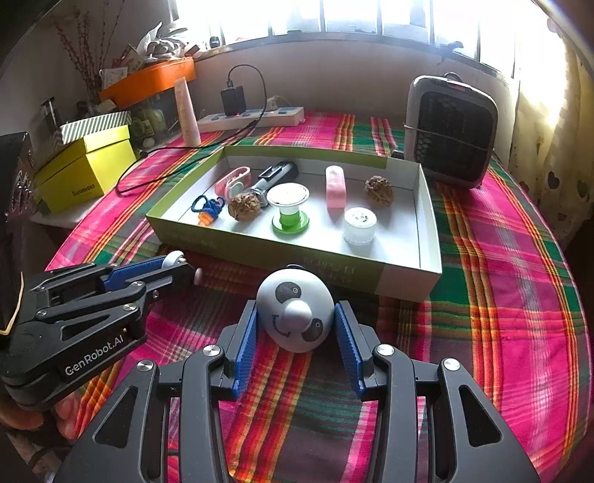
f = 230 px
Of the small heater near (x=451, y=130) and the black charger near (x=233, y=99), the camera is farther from the black charger.
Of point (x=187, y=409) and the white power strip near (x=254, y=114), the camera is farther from the white power strip near (x=254, y=114).
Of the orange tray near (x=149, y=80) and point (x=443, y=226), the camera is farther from the orange tray near (x=149, y=80).
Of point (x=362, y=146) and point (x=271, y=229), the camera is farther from point (x=362, y=146).
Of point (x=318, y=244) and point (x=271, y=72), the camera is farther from point (x=271, y=72).
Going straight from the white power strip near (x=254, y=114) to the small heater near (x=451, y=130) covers 37.5 centimeters.
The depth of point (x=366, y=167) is 22.9 centimeters.
